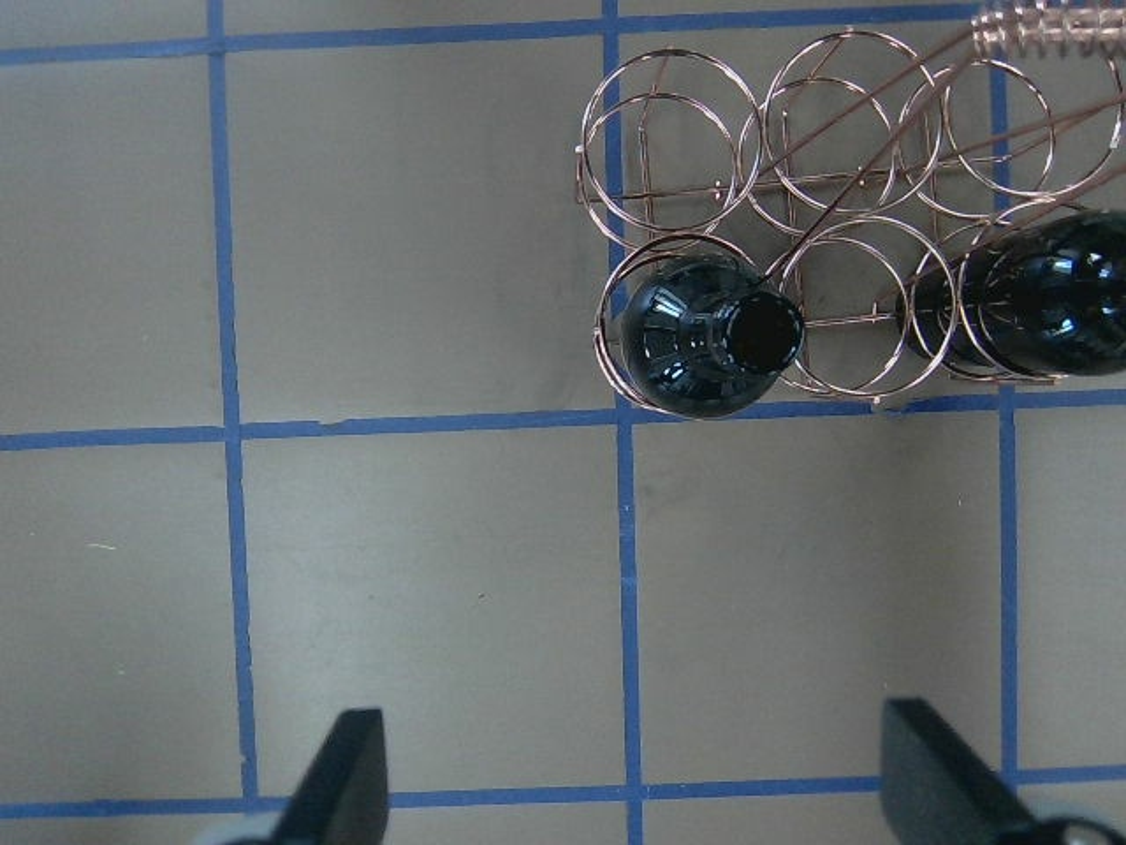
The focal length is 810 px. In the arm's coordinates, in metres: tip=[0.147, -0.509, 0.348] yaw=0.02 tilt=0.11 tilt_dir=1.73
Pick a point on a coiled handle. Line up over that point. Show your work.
Coiled handle: at (1014, 27)
Spot straight below the gripper: (598, 523)
Gap right in the image ≈ 0.094 m
Gap up in the image ≈ 0.148 m
Image right, in the arm's axes = (cos(yaw), sin(yaw)) = (cos(0.02), sin(0.02)) = (1.000, 0.020)
Image up, in the arm's axes = (-sin(yaw), cos(yaw)) = (-0.020, 1.000)
Move = gap right · image right + gap up · image up = 0.094 · (1.000, 0.020) + 0.148 · (-0.020, 1.000) = (0.091, 0.150) m
Target = tip + move = (0.147, -0.509) + (0.091, 0.150) = (0.238, -0.359) m
Length of the move = √(0.091² + 0.150²) = 0.175 m
Already lined up (within 0.02 m)? 0.175 ≥ 0.02, so no
